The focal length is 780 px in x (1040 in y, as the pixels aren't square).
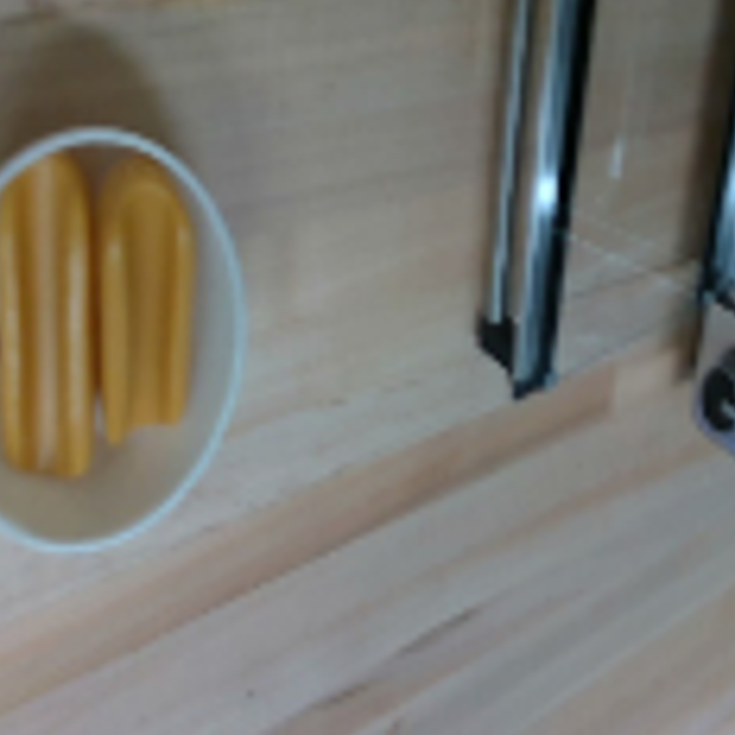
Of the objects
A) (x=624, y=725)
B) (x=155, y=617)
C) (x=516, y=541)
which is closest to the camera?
(x=155, y=617)

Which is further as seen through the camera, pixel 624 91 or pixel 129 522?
pixel 624 91

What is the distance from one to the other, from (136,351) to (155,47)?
0.301 feet

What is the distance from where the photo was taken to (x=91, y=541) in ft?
1.00

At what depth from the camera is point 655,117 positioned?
458 mm

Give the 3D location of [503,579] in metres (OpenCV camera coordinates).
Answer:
(0.091, 0.106, 0.522)

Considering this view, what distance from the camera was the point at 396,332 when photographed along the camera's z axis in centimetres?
41.5

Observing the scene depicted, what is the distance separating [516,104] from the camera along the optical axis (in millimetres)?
388

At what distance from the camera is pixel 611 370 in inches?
20.30

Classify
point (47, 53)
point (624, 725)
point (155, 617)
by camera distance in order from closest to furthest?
point (47, 53)
point (155, 617)
point (624, 725)

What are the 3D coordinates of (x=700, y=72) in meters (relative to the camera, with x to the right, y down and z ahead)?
(0.197, -0.130, 0.466)

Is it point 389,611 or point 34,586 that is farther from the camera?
point 389,611

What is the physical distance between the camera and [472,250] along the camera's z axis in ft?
1.39

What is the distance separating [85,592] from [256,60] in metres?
0.20

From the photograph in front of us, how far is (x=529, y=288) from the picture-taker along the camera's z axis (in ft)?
1.30

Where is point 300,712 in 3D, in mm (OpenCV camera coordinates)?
(-39, 152, 462)

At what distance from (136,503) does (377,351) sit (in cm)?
14.4

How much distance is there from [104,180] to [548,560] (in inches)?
14.40

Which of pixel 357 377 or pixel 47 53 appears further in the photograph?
pixel 357 377

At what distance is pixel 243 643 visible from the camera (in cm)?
42.5

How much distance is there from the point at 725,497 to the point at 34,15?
0.57 meters

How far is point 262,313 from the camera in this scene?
1.226 feet

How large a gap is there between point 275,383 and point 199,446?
7.1 centimetres
